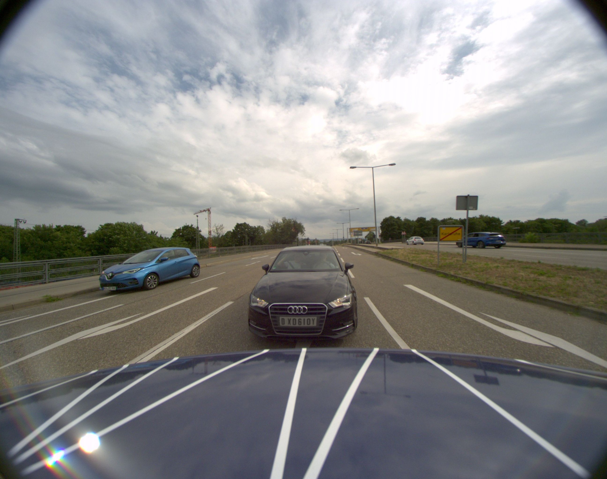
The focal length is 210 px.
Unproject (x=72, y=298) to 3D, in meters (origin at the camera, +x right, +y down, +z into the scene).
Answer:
(-8.18, 2.00, 7.49)

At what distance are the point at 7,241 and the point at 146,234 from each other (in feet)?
103

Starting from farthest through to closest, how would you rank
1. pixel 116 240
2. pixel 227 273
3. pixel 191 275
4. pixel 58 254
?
pixel 116 240
pixel 58 254
pixel 227 273
pixel 191 275

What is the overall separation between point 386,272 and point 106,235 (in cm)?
8552

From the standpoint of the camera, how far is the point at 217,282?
9.32 metres

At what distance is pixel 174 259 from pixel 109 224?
96.3 meters

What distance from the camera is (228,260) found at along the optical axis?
63.8 ft

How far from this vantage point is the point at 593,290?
16.3ft

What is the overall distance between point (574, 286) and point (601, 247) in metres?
19.6

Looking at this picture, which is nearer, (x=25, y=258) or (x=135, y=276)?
(x=135, y=276)

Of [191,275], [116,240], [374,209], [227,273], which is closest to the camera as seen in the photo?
[191,275]

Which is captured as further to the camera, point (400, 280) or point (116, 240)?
point (116, 240)

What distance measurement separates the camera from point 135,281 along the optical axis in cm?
744

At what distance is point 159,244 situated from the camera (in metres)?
68.8

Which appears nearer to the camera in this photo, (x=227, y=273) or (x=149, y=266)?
(x=149, y=266)

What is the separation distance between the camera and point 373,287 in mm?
7174

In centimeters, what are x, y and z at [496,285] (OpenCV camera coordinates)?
(551, 126, 612)

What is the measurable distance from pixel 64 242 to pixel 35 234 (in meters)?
5.68

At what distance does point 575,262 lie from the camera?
9.71 m

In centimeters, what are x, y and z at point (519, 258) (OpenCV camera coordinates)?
(1145, 90, 1136)

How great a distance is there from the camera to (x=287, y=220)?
242ft

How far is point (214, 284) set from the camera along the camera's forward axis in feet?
30.0

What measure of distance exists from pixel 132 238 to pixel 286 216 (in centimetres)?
4829
